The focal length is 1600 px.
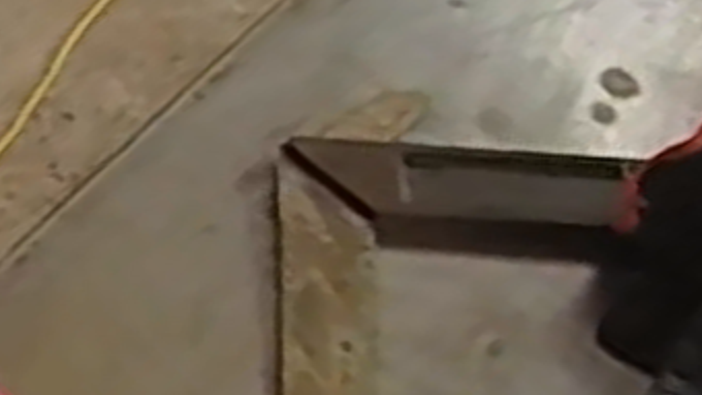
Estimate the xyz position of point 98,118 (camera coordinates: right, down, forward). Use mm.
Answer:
(-239, -74, 1506)

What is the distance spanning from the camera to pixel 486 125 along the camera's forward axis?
0.491 m

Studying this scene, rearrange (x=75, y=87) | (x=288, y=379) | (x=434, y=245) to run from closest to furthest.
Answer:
(x=288, y=379) < (x=434, y=245) < (x=75, y=87)

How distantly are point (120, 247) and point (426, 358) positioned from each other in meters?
0.088

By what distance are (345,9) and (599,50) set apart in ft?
0.274

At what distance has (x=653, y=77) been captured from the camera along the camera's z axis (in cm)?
51.6

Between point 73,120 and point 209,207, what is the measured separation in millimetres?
1068

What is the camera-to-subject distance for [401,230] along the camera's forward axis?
1.461 feet

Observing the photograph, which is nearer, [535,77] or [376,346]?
[376,346]

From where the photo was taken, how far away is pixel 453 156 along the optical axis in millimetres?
469

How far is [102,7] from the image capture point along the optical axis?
159.5 centimetres

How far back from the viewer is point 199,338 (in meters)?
0.415

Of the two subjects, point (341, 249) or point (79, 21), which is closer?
point (341, 249)

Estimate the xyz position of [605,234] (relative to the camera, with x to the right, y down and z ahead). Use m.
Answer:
(0.069, 0.010, 0.450)

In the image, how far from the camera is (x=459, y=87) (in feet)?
1.649

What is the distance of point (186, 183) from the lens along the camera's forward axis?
1.503 ft

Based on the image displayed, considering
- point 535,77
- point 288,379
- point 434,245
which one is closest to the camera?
point 288,379

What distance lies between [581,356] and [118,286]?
123 mm

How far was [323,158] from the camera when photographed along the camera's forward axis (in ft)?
1.497

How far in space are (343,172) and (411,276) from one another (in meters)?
0.036

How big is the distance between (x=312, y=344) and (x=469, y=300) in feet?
0.153

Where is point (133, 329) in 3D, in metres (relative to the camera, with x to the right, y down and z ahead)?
(-0.056, 0.034, 0.411)

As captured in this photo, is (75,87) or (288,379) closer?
(288,379)
